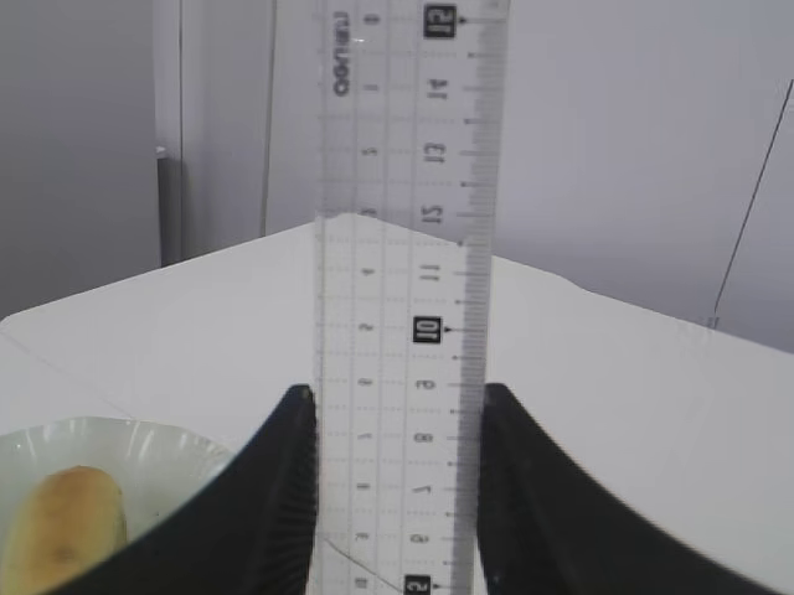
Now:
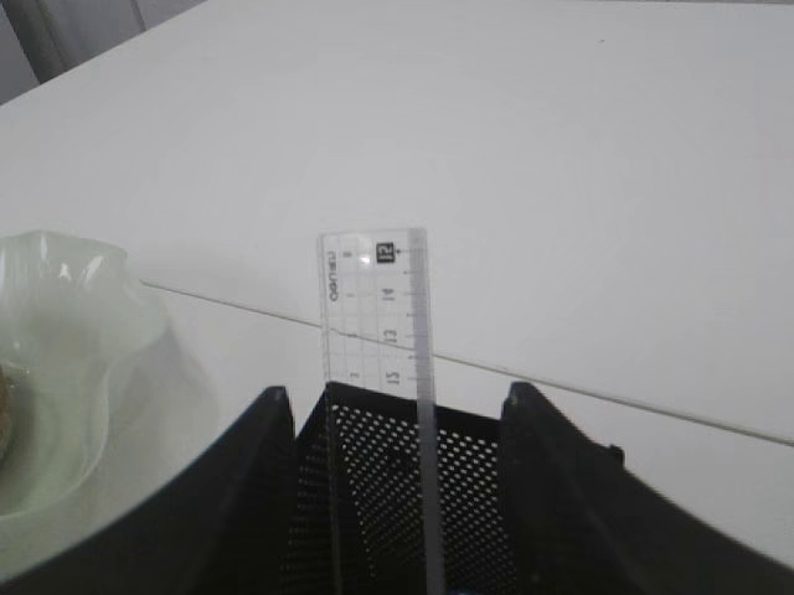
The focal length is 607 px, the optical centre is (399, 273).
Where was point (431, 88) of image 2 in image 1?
[500, 360]
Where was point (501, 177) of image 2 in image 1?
hidden
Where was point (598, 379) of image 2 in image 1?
out of view
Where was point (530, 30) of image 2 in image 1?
[590, 327]
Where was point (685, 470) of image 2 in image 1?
out of view
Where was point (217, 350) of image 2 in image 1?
hidden
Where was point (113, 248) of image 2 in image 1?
hidden
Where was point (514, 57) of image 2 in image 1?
[573, 350]
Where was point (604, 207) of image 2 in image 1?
hidden
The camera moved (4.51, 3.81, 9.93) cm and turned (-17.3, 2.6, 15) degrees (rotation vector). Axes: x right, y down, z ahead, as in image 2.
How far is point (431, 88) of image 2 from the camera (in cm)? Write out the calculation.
Same point in image 1: (500, 360)
Lens distortion: small
Corrected for the turn = (500, 360) rotated by (17.3, -2.6, -15) degrees = (468, 152)
Disparity in y = 152 − 88 = 64 px
Pixels from centre = 152 − 273 = -121 px
Depth = (focal length × move down − pixels from centre × move ahead) / disparity = (607 × 3.81 − (-121) × 9.93) / 64 = (2312.67 − (-1201.53)) / 64 = 3514.2 / 64 = 54.9 cm
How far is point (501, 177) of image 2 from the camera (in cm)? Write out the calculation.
Same point in image 1: hidden, so can't triangulate
Depth ≈ 42.7 cm
